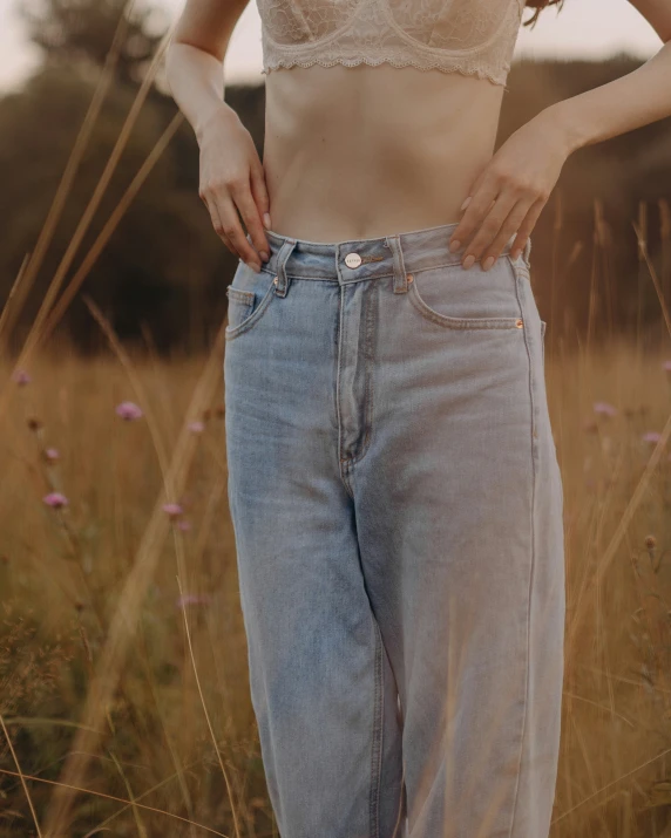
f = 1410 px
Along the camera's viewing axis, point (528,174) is 1.40 meters out.
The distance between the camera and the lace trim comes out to 1.43 meters.
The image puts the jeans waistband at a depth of 1.40 meters.
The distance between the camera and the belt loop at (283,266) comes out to 1.44 meters.
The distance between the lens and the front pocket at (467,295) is 1.39 meters.
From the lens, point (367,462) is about 1.41 meters away.
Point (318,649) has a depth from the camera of 1.45 meters.
